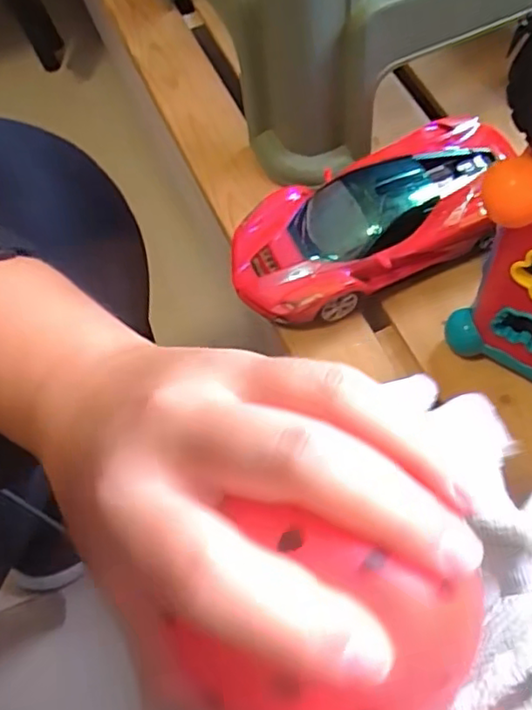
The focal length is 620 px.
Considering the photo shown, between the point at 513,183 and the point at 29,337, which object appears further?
the point at 513,183

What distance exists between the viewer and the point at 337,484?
159 millimetres

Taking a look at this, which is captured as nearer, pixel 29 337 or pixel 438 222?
pixel 29 337

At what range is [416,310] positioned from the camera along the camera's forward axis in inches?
21.50

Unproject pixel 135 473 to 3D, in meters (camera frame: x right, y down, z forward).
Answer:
(-0.035, 0.033, 0.185)

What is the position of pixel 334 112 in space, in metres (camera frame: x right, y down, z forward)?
(0.067, -0.225, 0.571)

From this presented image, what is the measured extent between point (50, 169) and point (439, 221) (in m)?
0.290

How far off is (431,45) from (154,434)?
1.514ft

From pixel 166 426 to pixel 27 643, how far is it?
694 millimetres

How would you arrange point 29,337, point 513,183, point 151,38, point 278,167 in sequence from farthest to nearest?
point 151,38
point 278,167
point 513,183
point 29,337

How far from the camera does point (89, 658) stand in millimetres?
741

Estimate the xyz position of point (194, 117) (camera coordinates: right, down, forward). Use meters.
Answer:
(-0.066, -0.239, 0.642)

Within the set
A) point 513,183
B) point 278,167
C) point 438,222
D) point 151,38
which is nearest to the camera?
point 513,183

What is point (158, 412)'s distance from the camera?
0.631 feet

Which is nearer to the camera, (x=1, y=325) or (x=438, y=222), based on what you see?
(x=1, y=325)

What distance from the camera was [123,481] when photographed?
18.5 cm

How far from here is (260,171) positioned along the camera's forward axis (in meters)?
0.618

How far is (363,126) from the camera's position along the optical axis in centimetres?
56.4

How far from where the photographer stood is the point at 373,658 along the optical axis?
0.152 m

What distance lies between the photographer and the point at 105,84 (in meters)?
1.179

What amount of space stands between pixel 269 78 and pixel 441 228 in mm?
236

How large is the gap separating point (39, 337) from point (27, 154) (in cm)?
22.4
